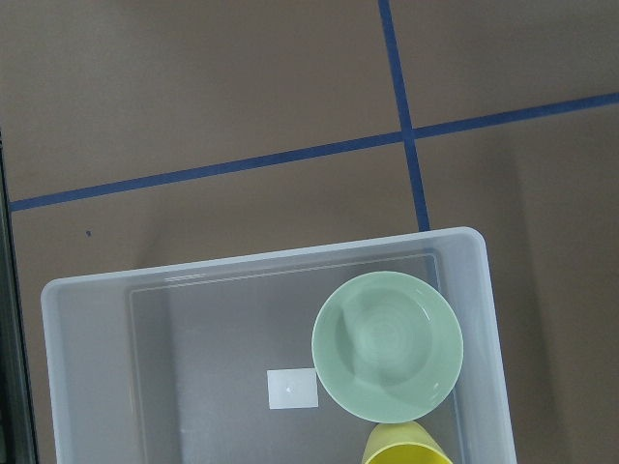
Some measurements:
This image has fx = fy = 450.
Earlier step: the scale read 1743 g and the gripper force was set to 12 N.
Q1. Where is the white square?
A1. It is in the bin, next to the round green dish.

Q2. Looking at this photo, what's the depth of the surface at (564, 289)? A rough figure will do.
A2. approx. 0.39 m

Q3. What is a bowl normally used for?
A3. Holding food

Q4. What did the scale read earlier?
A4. The scale read 1743 g.

Q5. What's the length of the vector from the bowl at (387, 346) to the box at (88, 367)? A rough figure will do.
A5. approx. 0.28 m

Q6. Find the distance between the bowl at (387, 346) and the camera. A rough figure will do.
A6. approx. 0.40 m

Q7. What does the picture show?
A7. A pale plastic bin on a brown surface with blue lines holds a light green bowl, a yellow cup-like object and a small white square.

Q8. Compute the depth of the box at (88, 367) in camera coordinates. A rough figure will do.
A8. approx. 0.42 m

